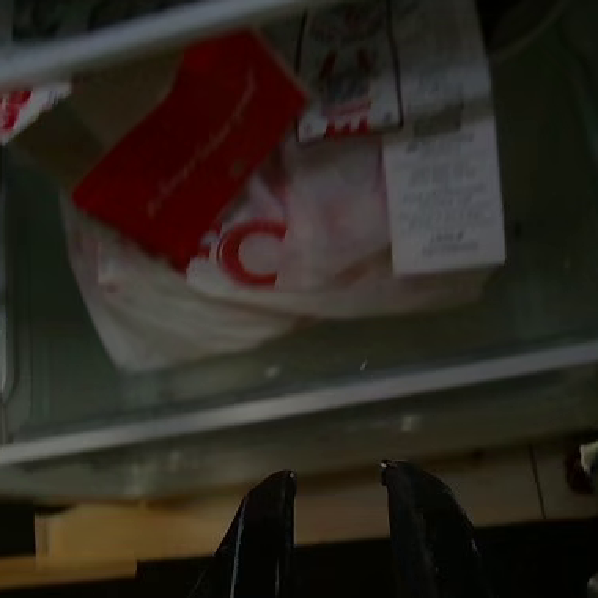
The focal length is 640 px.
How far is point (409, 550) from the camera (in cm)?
8.4
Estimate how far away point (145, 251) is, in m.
0.239
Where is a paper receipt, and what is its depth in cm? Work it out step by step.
Location: (442, 188)
Edge pixels: (390, 135), (493, 125)
Size in the image = √((493 − 390)² + (135 − 125)²) = 103 px
Actual size ≈ 3.5 cm
Distance = focal length × actual size / size in the image = 640 × 3.5 / 103 = 21.7 cm
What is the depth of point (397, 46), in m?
0.226
